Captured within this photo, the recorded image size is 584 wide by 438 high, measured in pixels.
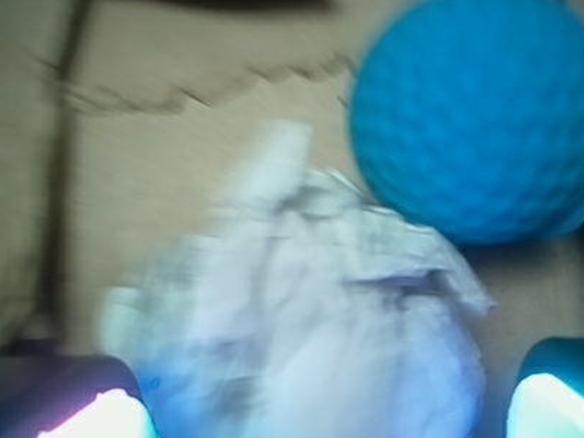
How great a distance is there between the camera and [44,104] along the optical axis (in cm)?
10.2

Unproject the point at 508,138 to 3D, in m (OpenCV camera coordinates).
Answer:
(0.028, -0.010, 0.060)

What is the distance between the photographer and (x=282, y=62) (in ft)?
0.323

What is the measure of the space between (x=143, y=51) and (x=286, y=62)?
32mm

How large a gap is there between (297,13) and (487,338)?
0.246 feet

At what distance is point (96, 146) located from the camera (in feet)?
0.327

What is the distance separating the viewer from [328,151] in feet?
0.308

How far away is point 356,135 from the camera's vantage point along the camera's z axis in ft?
0.238

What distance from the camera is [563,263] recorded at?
0.273 feet

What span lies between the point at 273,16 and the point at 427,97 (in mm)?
50

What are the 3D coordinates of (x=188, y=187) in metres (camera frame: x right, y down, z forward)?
(-0.021, -0.006, 0.096)

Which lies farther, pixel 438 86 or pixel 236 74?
pixel 236 74

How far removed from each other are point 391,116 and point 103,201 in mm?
61

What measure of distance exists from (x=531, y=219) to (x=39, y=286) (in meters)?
0.086

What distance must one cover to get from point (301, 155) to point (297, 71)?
0.72 inches

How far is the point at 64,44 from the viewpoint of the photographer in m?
0.104

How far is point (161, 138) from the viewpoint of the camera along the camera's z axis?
0.099 metres

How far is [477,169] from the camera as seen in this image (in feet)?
0.203

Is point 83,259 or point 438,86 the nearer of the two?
point 438,86

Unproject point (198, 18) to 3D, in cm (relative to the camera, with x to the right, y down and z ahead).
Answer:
(-2.0, -4.4, 10.3)
